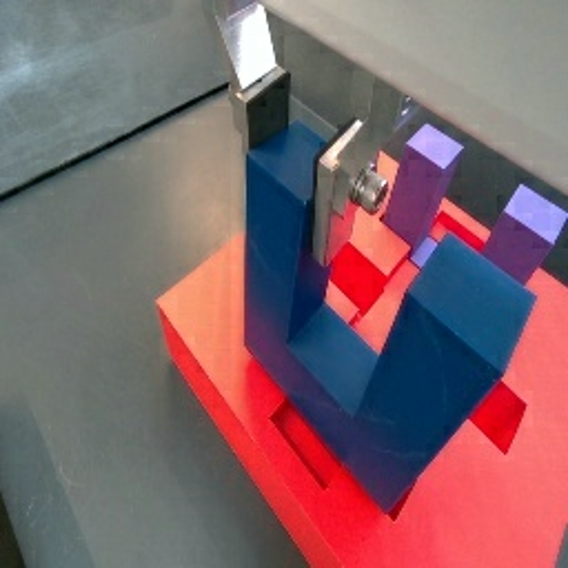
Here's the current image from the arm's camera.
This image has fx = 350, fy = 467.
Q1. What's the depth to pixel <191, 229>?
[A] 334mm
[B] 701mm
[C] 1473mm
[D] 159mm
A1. [A] 334mm

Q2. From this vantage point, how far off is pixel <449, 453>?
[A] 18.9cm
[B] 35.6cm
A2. [A] 18.9cm

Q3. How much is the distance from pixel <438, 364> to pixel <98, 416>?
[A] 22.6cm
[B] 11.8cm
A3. [A] 22.6cm

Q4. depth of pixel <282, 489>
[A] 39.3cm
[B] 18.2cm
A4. [B] 18.2cm

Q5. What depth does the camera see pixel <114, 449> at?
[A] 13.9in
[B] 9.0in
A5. [B] 9.0in

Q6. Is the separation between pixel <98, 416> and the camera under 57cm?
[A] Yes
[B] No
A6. [A] Yes

